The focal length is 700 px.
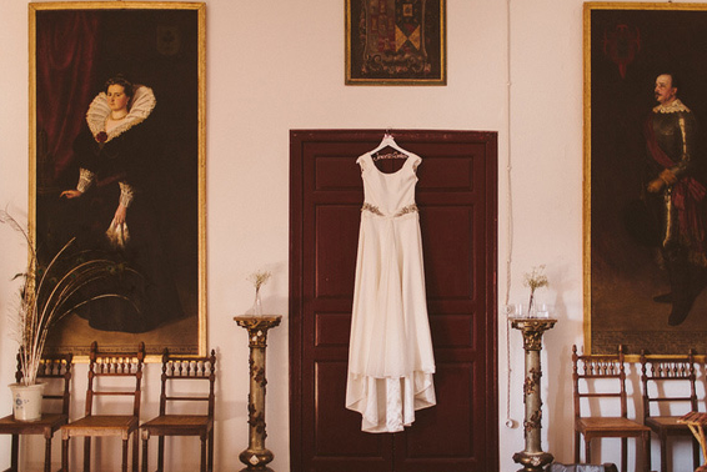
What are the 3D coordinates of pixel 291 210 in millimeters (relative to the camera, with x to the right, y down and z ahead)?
(-450, -186, 5191)

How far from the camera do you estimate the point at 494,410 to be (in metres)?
5.07

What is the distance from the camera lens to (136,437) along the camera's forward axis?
16.2 feet

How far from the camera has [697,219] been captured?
507cm

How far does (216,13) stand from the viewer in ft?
17.3

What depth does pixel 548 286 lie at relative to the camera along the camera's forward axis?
5125 mm

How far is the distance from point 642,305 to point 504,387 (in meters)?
1.19

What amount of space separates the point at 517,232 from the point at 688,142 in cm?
143

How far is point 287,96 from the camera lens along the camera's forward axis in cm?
524

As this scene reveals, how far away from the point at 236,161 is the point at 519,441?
2913 millimetres

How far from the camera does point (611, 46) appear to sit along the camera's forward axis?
5166 mm

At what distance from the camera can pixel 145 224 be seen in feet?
17.2

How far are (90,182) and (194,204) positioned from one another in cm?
78

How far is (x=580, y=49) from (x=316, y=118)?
2.02 m

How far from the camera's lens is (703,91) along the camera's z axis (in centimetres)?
513

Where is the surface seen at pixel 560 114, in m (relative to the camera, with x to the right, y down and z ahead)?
(1.53, -0.90, 5.18)

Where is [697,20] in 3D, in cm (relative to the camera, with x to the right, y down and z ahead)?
(255, -160, 516)

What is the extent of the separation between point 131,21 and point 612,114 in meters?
3.61
